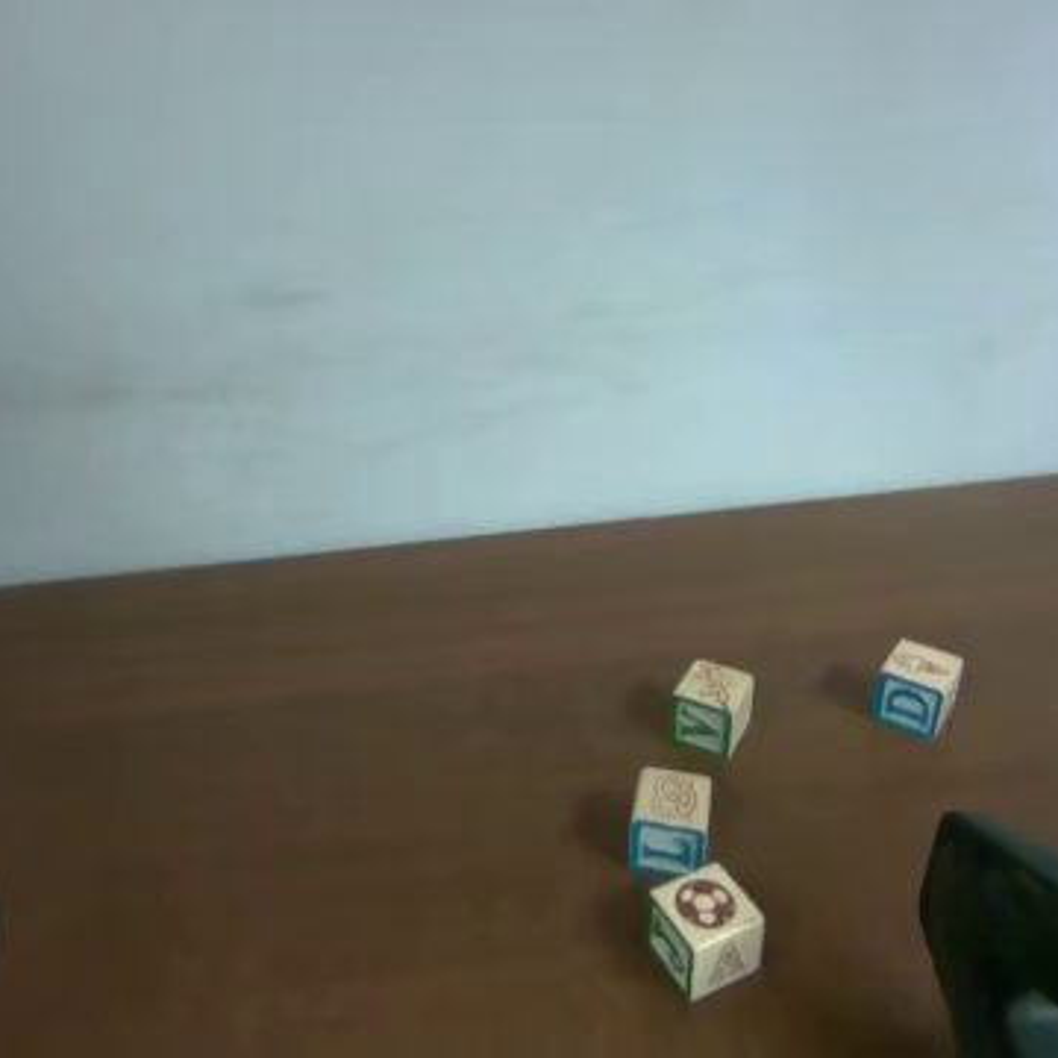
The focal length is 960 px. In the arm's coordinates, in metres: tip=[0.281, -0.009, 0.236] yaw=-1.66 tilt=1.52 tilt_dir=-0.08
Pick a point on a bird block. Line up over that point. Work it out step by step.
Bird block: at (706, 915)
Spot straight below the gripper: below the picture
Error right in the picture ≈ 0.074 m
Error up in the picture ≈ 0.165 m
Picture right, in the arm's axes = (cos(yaw), sin(yaw)) = (cos(-1.66), sin(-1.66)) = (-0.089, -0.996)
Picture up, in the arm's axes = (-sin(yaw), cos(yaw)) = (0.996, -0.089)
Move = error right × picture right + error up × picture up = 0.074 × (-0.089, -0.996) + 0.165 × (0.996, -0.089) = (0.158, -0.088) m
Goal = tip + move = (0.281, -0.009) + (0.158, -0.088) = (0.439, -0.097) m
Length of the move = √(0.158² + (-0.088)²) = 0.181 m
Lined up before the move (within 0.02 m)? 0.181 ≥ 0.02, so no
